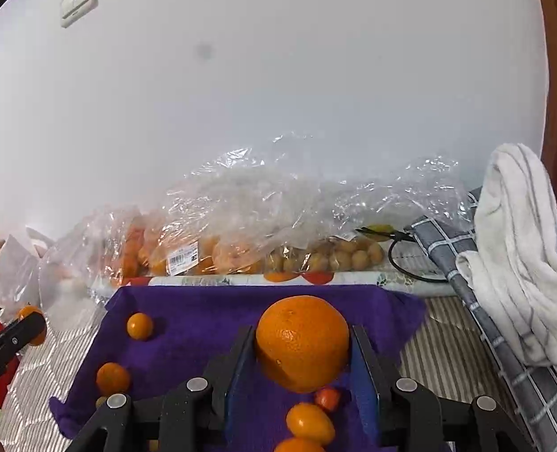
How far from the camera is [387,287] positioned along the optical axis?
0.898ft

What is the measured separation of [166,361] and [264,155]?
0.269 meters

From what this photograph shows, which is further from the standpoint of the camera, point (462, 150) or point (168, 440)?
point (462, 150)

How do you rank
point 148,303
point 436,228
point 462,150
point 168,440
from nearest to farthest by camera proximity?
point 168,440, point 436,228, point 148,303, point 462,150

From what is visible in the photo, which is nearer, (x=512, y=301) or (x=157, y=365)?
(x=512, y=301)

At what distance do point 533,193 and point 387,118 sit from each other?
0.738 ft

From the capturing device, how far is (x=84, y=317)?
1.130 ft

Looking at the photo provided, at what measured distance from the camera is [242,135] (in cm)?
38.0

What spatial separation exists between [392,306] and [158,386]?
260 mm

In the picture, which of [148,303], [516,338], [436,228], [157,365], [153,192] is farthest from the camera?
[153,192]

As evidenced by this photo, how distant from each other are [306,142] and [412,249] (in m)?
0.190

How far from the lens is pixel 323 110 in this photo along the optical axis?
35.4 centimetres

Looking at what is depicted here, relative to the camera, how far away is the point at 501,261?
20.2 centimetres

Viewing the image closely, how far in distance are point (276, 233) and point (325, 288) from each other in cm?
10.6

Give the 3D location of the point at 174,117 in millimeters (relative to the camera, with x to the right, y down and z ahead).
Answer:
(-158, -167, 372)

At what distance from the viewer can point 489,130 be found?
0.326 meters

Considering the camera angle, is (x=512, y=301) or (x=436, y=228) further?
(x=436, y=228)

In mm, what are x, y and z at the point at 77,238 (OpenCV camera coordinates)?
(-351, 9, 385)

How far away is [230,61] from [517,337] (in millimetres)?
459

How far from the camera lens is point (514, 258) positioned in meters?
0.189

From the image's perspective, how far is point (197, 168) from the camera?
403 millimetres

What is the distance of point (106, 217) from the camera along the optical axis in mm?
401

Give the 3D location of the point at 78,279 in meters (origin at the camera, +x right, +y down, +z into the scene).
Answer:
(-0.343, 0.076, 0.370)
